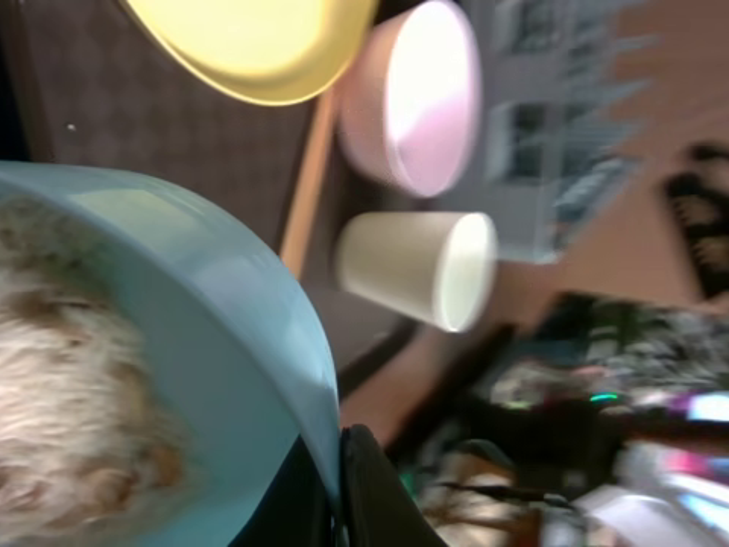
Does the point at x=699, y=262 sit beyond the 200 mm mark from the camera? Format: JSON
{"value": true}
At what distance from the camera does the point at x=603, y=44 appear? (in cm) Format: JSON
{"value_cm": 68.0}
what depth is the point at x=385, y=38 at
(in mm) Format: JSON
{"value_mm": 283}
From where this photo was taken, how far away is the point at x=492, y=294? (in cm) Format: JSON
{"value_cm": 63.2}
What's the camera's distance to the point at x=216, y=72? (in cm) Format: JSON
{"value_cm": 23.0}
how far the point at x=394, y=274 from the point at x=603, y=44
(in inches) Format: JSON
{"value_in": 22.4}
